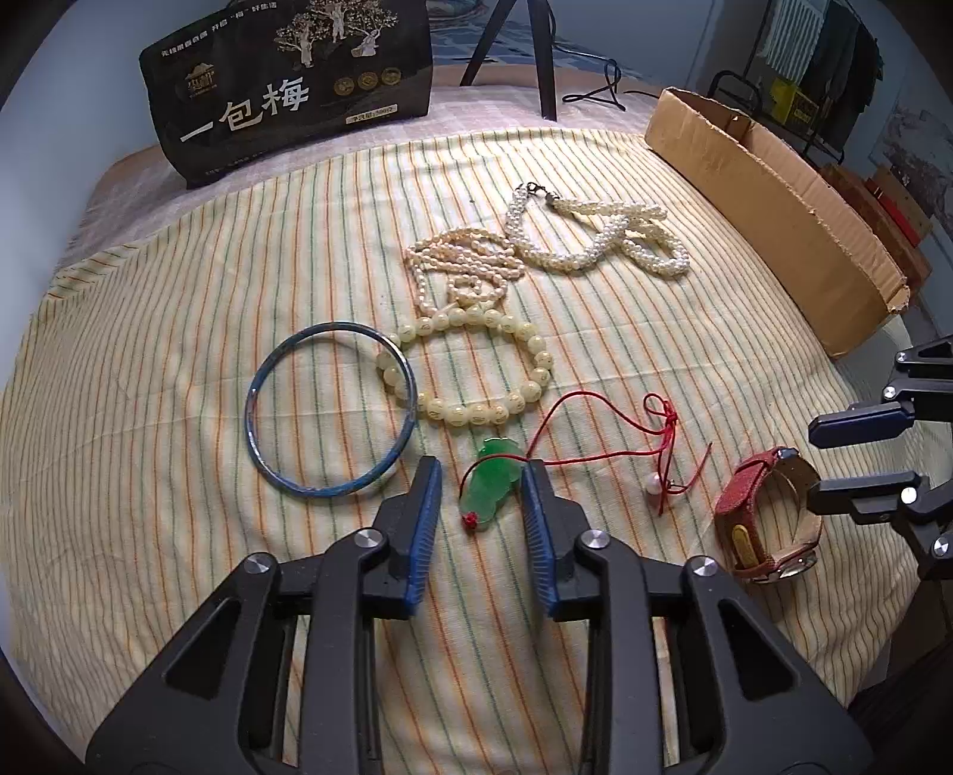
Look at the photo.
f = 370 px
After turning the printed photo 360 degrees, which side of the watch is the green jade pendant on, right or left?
Left.
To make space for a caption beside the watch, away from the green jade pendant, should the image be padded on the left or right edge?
Right.
